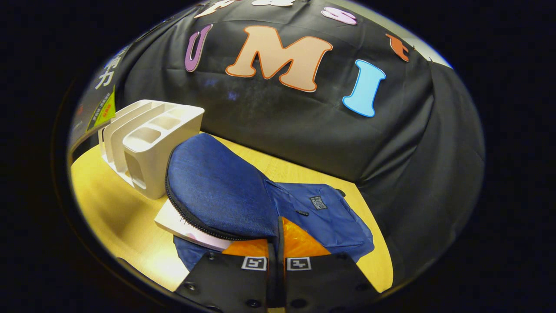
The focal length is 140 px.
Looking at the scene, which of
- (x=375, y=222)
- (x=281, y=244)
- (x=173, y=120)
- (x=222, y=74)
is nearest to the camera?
(x=281, y=244)

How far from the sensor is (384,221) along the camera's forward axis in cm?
63.5

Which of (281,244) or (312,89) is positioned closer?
(281,244)

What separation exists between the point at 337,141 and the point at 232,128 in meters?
0.474

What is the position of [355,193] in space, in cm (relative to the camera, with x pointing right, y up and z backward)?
(35.6, -17.3, -55.7)

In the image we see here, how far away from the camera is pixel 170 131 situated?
20.4 cm

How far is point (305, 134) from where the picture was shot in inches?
22.33

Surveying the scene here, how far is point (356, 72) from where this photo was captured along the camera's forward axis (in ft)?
1.280

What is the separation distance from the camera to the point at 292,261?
0.063 m

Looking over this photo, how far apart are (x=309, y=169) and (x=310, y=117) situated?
27.4 cm

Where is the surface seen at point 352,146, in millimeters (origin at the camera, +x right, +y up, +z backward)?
(335, 70, -563)

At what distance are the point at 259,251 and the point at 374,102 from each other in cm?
66.7

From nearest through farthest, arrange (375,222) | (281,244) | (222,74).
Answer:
(281,244), (375,222), (222,74)

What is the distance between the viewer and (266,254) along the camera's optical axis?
73mm

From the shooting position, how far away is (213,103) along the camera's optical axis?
542mm

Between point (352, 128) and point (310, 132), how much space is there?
19.2 centimetres

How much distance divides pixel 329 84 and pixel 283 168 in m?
0.432

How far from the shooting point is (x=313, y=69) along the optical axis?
416 mm

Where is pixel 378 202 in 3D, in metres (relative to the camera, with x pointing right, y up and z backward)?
(0.672, -0.321, -0.717)

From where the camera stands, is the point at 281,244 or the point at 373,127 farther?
the point at 373,127

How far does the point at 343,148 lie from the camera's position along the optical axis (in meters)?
0.575

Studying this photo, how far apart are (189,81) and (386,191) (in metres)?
1.328

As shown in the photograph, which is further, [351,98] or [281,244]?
[351,98]
